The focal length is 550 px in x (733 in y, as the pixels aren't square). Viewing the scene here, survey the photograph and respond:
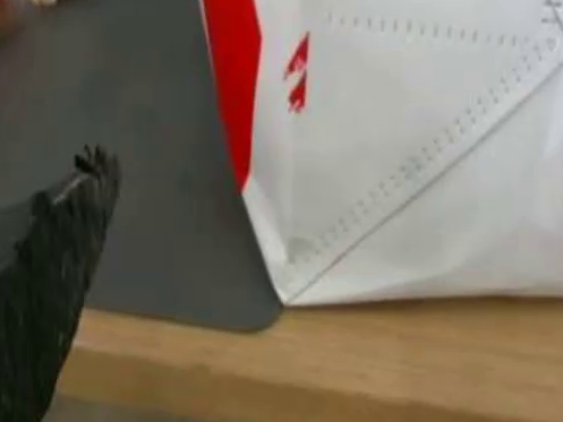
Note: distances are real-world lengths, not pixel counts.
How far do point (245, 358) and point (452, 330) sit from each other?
0.290 feet

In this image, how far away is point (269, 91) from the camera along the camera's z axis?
21.8 centimetres

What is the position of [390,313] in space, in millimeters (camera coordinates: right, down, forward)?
(47, 33, 239)

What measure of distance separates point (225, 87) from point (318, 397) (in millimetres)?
109

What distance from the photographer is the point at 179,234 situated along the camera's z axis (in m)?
0.27

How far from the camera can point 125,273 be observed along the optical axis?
248 millimetres

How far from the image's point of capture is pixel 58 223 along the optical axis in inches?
4.15

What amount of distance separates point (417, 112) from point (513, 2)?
1.79 inches

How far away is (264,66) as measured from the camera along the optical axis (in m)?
0.22

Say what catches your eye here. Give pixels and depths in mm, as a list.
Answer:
- takeout bag (495, 23): 197 mm

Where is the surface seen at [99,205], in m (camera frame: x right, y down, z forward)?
(-0.040, -0.001, 0.122)

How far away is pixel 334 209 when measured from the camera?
0.22m

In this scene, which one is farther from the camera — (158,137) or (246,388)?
(158,137)

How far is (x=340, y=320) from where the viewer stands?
0.23m

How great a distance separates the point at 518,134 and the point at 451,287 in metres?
0.06

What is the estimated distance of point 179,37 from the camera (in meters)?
0.43

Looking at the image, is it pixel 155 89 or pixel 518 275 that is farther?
pixel 155 89

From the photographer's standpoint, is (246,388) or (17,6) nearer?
(246,388)
